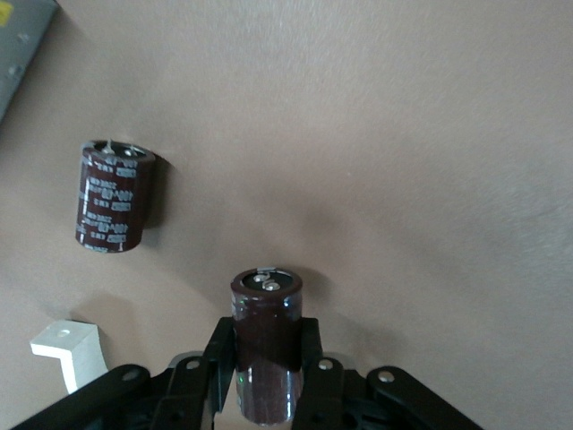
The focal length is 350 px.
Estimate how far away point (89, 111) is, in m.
0.169
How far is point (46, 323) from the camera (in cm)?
22.0
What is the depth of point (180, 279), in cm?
18.7
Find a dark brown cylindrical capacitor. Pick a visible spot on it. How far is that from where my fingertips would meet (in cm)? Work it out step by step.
Where the fingertips would meet: pixel (267, 350), depth ≈ 16.4 cm
Dark brown cylindrical capacitor: pixel (116, 169), depth ≈ 14.7 cm
Forward = object depth − fingertip depth = 14.7 − 16.4 = -1.7 cm
Right of the fingertips ≈ -6.3 cm
Down from the fingertips ≈ -8.3 cm
Total distance = √(forward² + right² + down²) = √((-1.7)² + (-6.3)² + (-8.3)²) = 10.6 cm
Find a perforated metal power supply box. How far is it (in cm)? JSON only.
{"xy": [24, 18], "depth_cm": 14.9}
